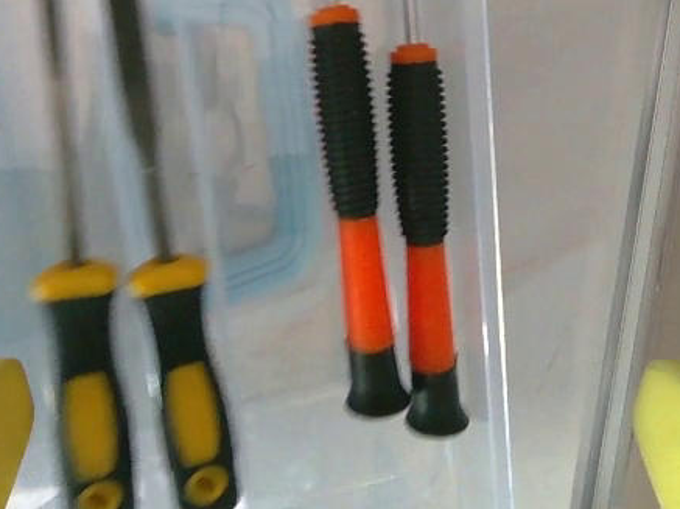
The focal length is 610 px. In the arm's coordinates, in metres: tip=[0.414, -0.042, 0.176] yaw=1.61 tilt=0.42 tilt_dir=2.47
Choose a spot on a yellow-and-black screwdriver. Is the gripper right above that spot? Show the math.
Yellow-and-black screwdriver: pixel (73, 290)
Where the gripper would land: (220, 197)
Error right in the picture ≈ -0.042 m
Error up in the picture ≈ 0.005 m, ignoring height (the point only appears below the landing spot because of the viewpoint)
Picture right, in the arm's axes = (cos(yaw), sin(yaw)) = (cos(1.61), sin(1.61)) = (-0.039, 0.999)
Picture up, in the arm's axes = (-sin(yaw), cos(yaw)) = (-0.999, -0.039)
Move = error right * picture right + error up * picture up = -0.042 * (-0.039, 0.999) + 0.005 * (-0.999, -0.039) = (-0.003, -0.042) m
New position = tip + move = (0.414, -0.042) + (-0.003, -0.042) = (0.411, -0.084) m
Length of the move = sqrt((-0.003)^2 + (-0.042)^2) = 0.042 m
Lined up (within 0.02 m)? 0.042 >= 0.02, so no
